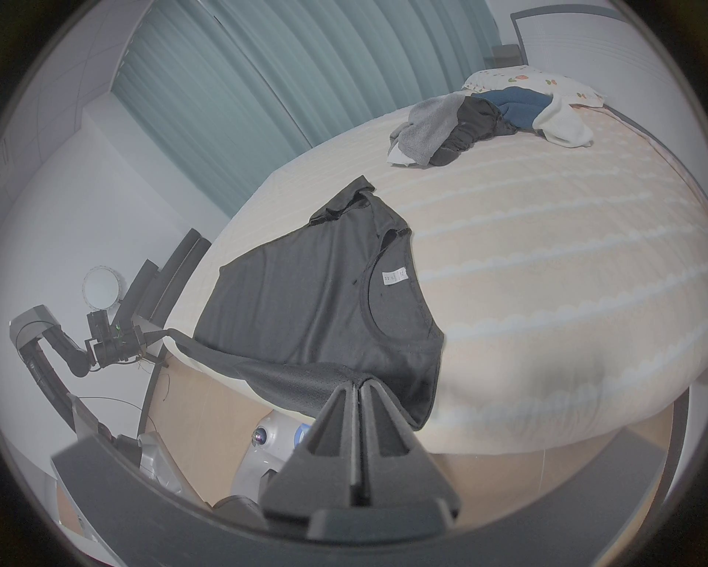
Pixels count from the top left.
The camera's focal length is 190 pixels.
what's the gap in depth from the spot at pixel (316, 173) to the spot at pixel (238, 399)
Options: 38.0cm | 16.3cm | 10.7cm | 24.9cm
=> 10.7cm
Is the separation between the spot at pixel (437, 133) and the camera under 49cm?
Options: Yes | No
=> Yes
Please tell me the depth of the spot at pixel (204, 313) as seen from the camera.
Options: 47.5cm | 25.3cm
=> 47.5cm
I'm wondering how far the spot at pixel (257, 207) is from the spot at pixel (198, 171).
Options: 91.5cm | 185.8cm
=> 185.8cm
